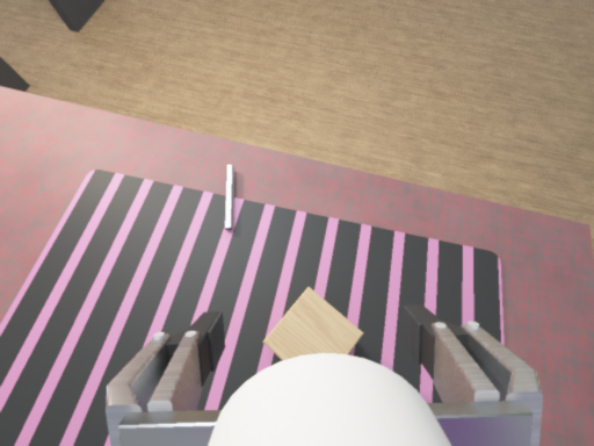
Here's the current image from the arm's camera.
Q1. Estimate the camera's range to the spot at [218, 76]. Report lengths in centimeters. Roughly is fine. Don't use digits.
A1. one hundred forty-four centimetres

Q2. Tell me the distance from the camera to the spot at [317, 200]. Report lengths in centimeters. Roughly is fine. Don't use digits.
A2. thirty-six centimetres

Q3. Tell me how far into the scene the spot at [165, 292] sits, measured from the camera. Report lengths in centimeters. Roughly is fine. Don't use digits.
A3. thirty-one centimetres

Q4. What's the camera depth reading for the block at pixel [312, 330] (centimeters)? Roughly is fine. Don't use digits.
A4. twenty-four centimetres

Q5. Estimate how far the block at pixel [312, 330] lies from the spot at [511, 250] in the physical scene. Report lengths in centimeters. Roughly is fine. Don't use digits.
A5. twenty-six centimetres

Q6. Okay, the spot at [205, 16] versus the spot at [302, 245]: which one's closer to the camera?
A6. the spot at [302, 245]

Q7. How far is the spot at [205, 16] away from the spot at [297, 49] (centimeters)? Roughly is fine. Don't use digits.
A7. fifty-six centimetres

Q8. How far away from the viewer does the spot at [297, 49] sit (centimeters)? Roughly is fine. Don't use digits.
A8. one hundred fifty-one centimetres

